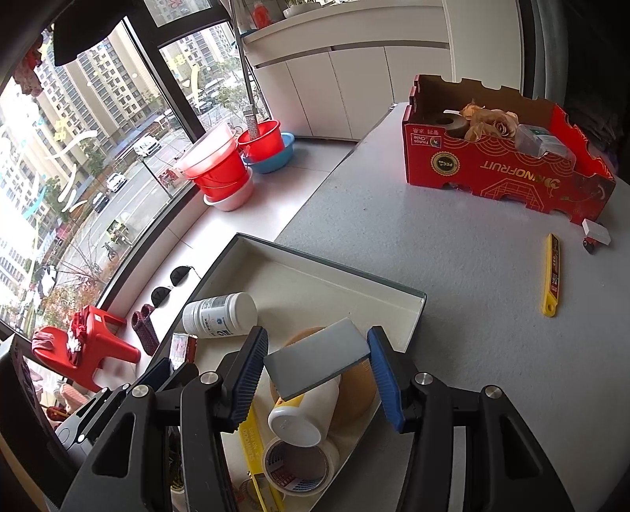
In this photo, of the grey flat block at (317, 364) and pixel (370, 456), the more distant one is pixel (370, 456).
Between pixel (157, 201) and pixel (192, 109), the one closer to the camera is pixel (192, 109).
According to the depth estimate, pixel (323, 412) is 4.6 inches from the camera.
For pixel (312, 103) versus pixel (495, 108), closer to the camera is pixel (495, 108).
